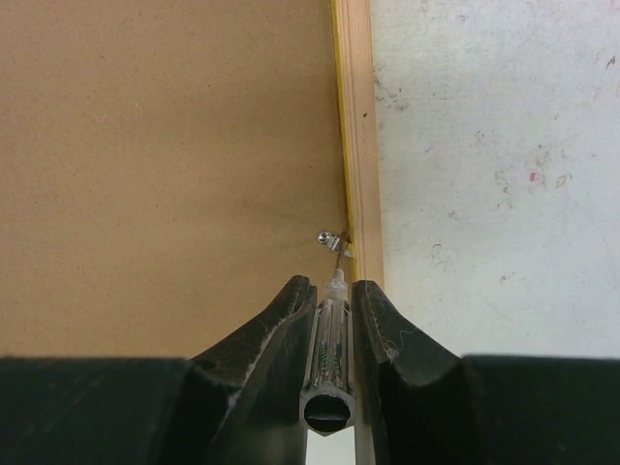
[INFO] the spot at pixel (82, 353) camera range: 229 millimeters
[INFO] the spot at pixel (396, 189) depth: 229 millimeters
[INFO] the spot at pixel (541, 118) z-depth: 226 millimeters
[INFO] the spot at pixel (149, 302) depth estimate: 224 millimeters
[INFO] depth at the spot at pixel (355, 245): 230 millimeters
